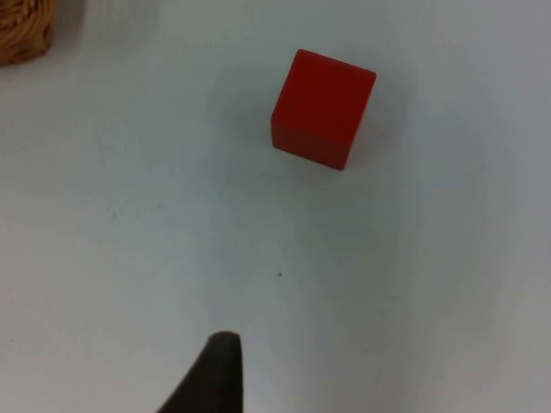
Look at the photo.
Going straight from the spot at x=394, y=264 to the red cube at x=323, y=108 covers 10.7 cm.
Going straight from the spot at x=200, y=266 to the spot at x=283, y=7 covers 19.2 cm.
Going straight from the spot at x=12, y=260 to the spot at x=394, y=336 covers 24.4 cm.
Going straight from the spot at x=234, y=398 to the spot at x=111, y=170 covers 30.2 cm.
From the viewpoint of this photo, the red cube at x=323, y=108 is 32.9 cm away.
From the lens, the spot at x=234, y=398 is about 9.4 cm away.
